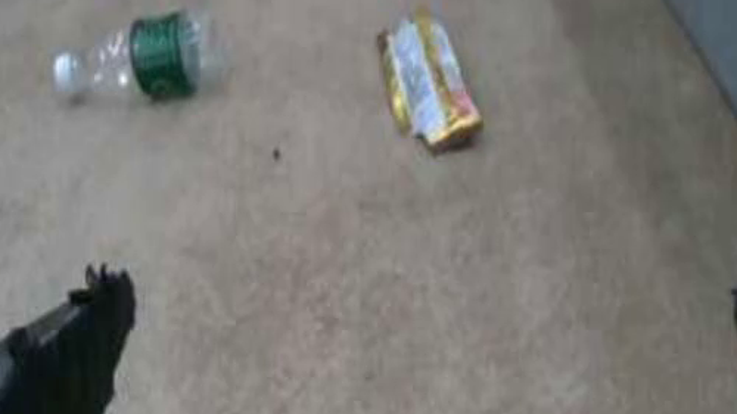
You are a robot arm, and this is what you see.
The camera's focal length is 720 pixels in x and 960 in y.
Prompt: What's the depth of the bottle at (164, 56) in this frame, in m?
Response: approximately 0.741 meters

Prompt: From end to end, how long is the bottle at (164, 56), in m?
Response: approximately 0.180 meters

